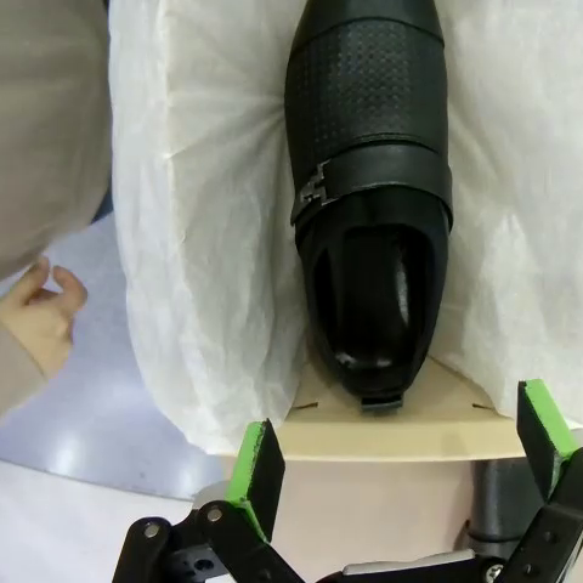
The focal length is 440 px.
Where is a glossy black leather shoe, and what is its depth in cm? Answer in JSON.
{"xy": [364, 78], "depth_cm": 18.6}
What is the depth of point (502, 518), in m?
0.313
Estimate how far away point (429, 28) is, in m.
0.190
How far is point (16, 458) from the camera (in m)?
1.796
